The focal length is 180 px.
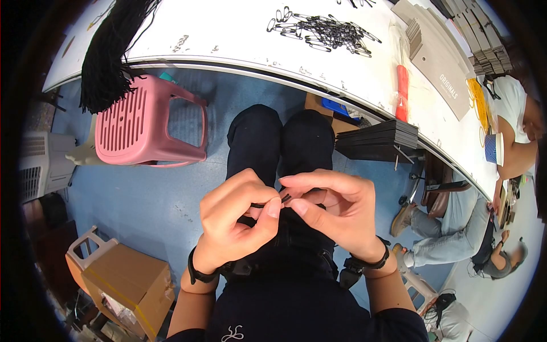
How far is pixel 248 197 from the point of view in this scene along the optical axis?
5.07 inches

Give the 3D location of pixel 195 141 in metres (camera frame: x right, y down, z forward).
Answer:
(-0.436, -0.182, 0.783)

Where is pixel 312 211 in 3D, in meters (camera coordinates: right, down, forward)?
(0.025, 0.029, 0.148)

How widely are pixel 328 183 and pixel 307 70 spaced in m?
0.095

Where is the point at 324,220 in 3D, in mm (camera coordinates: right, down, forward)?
(35, 37, 146)

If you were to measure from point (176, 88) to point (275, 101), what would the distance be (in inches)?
19.73

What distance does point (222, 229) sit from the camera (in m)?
0.129

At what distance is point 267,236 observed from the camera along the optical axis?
0.134 meters

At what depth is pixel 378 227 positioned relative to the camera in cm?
104.4

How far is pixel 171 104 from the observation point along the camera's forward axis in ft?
2.390

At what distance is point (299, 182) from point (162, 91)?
20.03 inches

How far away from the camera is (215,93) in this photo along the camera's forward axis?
0.778 metres

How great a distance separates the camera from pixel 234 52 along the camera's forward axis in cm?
10.6

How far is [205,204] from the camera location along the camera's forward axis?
0.137m

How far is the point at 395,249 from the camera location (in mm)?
788

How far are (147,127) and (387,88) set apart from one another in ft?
1.684

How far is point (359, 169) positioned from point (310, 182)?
891mm
